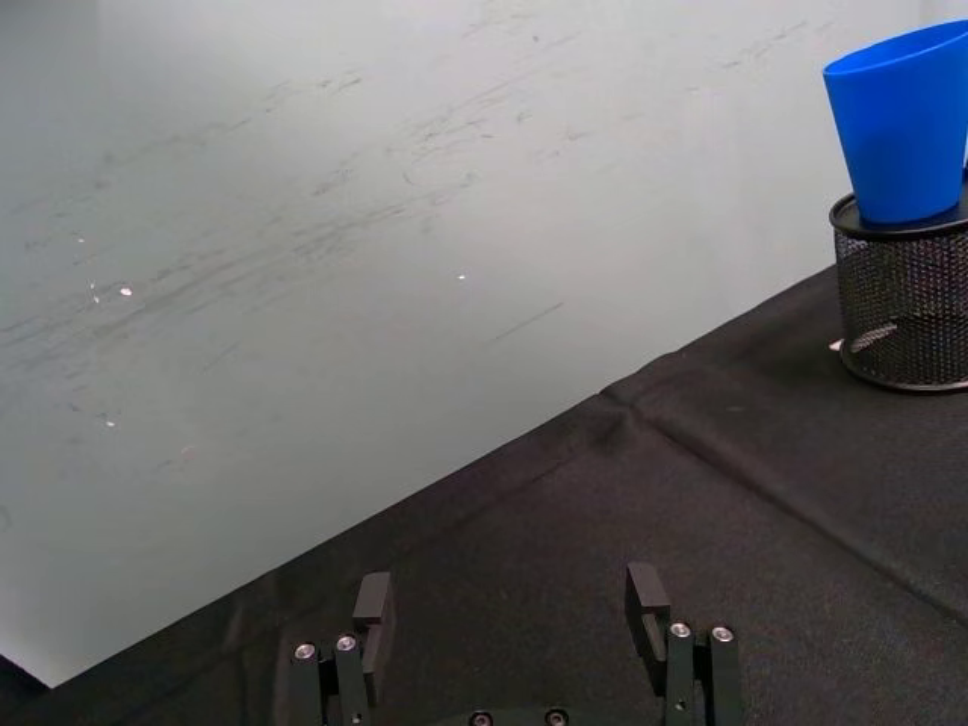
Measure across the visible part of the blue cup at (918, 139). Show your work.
True span ≈ 9.2 cm
Opposite edges: (892, 38), (938, 212)
Span in the image = √((938 - 892)² + (212 - 38)²) = 180 px
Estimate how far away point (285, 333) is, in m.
0.651
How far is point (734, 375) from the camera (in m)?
0.402
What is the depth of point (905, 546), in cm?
25.2
